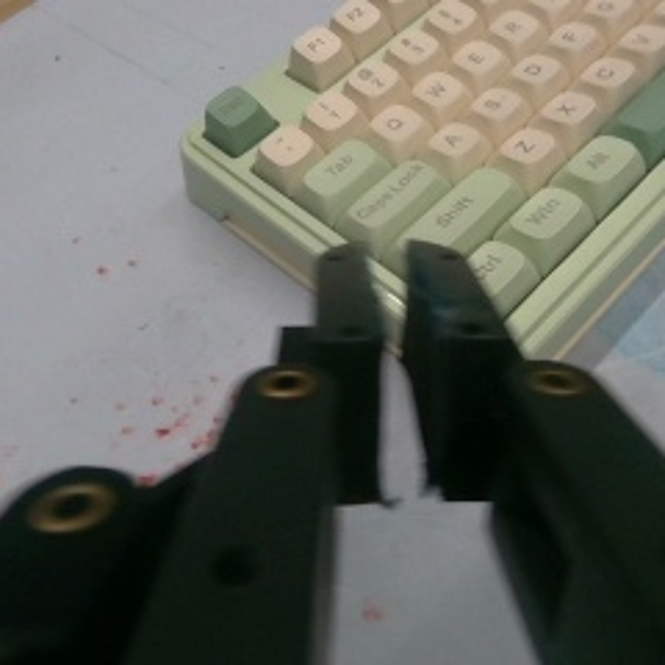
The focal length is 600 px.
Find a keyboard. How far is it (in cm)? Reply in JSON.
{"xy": [511, 131], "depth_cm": 17.8}
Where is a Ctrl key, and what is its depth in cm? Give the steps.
Position in the image: (239, 120)
Opposite edges: (213, 144), (256, 100)
Size in the image = sqrt((256 - 213)^2 + (144 - 100)^2) = 62 px
Actual size: about 2.0 cm
Distance = focal length * actual size / size in the image = 600 * 2.0 / 62 = 19.4 cm
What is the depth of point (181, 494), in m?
0.07
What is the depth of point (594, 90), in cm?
17.7
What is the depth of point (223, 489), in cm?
6.2
